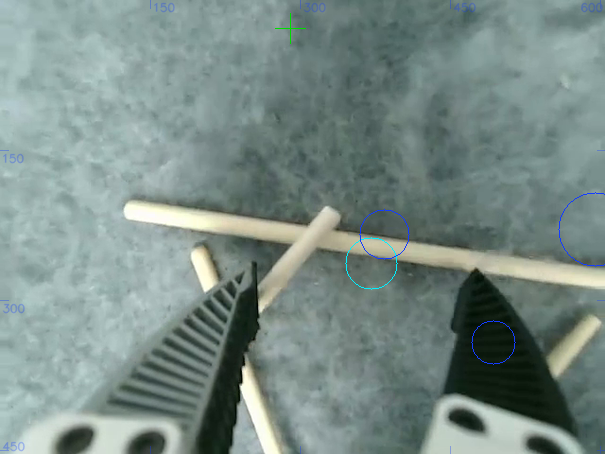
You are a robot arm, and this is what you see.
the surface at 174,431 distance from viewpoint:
7cm
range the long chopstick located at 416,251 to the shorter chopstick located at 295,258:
3cm
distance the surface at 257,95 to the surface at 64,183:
6cm
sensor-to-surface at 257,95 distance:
11cm
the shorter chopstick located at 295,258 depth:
12cm
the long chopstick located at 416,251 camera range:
12cm
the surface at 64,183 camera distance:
12cm
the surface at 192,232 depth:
13cm
